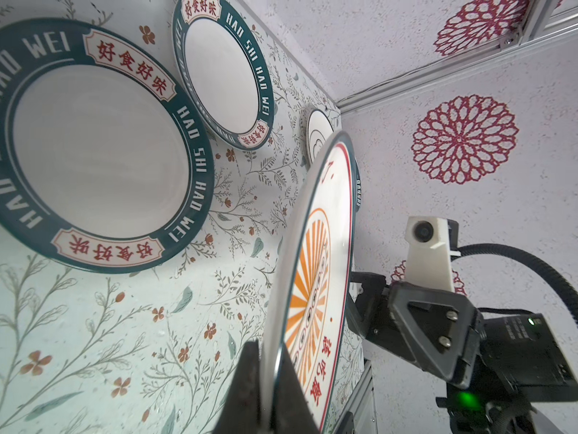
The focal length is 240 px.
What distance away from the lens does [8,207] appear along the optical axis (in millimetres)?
125

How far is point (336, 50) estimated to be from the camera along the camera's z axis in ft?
1.882

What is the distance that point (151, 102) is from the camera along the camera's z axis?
218 millimetres

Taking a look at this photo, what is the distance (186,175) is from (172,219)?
48mm

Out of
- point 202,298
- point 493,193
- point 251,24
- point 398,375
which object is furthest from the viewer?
point 398,375

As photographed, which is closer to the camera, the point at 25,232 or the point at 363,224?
the point at 25,232

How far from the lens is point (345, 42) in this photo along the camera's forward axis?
55.1cm

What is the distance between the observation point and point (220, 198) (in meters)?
0.291

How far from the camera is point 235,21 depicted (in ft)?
1.062

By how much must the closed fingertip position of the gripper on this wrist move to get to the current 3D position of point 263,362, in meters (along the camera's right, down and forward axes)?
(0.003, -0.009, -0.021)

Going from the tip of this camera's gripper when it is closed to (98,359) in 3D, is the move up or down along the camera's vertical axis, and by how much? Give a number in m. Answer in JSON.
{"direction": "down", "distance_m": 0.050}

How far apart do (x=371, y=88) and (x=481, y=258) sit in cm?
51.7

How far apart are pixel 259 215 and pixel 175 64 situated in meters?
0.200

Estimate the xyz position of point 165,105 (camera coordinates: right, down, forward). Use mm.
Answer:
(-124, -104, 229)

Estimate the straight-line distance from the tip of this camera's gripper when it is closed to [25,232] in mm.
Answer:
157

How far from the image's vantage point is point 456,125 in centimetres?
67.4

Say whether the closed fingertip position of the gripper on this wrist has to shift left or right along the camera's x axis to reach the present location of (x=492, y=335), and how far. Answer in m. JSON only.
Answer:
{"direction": "right", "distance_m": 0.210}

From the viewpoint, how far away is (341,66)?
2.067 feet

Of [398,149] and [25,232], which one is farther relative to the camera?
[398,149]

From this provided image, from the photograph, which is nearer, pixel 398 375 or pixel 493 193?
pixel 493 193

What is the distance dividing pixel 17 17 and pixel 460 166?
813mm

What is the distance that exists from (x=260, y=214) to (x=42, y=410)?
10.77 inches

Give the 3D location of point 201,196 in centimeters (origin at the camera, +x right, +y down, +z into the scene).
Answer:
(-9.5, -2.0, 25.0)

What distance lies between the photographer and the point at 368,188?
2.562 feet

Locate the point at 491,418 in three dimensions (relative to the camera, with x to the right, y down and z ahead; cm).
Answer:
(20.0, 18.7, 26.7)

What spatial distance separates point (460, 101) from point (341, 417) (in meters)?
0.766

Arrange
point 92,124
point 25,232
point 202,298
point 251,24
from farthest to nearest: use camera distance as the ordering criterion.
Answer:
point 251,24
point 202,298
point 92,124
point 25,232
